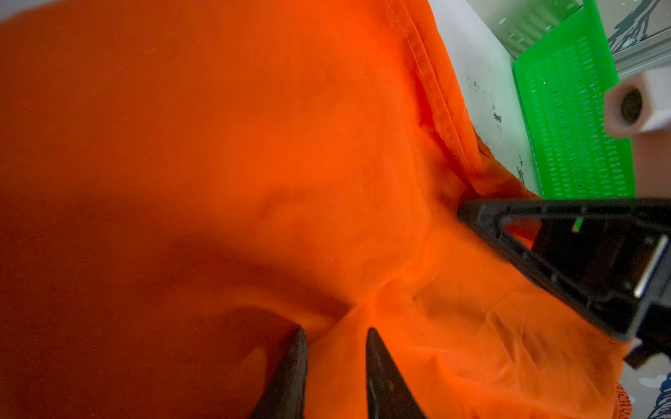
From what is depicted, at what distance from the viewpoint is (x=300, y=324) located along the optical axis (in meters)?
0.091

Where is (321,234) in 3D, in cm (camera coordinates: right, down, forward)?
(-0.5, 1.2, 9.8)

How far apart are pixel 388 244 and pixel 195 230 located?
3.22 inches

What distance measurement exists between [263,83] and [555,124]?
0.437 m

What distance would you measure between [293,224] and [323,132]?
0.130 feet

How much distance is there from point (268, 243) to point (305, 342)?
1.45 inches

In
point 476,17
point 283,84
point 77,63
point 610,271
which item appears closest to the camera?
point 77,63

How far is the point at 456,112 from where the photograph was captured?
0.147 m

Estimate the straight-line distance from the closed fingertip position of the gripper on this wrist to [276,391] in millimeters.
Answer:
33

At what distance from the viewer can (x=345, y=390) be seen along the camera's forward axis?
0.314 ft

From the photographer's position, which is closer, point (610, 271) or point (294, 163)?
point (294, 163)

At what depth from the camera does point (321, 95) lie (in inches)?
4.10

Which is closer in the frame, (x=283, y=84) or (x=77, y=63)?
(x=77, y=63)

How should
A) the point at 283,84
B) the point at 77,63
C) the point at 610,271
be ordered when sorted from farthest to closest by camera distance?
1. the point at 610,271
2. the point at 283,84
3. the point at 77,63

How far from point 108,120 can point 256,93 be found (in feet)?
0.147

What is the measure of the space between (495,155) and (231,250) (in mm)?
306

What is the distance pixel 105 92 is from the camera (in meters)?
0.066

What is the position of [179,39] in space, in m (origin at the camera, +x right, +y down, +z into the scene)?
(-0.051, -0.051, 0.078)

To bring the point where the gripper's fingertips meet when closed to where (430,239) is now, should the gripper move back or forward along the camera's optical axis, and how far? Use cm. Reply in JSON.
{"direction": "forward", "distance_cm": 4.5}

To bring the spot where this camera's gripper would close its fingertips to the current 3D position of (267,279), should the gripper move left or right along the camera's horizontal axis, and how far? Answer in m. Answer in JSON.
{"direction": "left", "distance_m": 0.024}

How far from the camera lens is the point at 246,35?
9.0cm

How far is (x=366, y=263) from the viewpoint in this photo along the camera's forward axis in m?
0.107

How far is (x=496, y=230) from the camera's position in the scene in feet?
0.430

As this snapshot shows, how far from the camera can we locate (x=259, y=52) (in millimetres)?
92

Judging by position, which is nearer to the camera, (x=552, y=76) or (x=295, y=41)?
(x=295, y=41)

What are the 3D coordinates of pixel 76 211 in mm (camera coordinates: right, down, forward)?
(-67, 2, 61)

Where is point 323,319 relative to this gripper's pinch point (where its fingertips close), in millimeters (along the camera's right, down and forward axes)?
(-4, -7, 2)
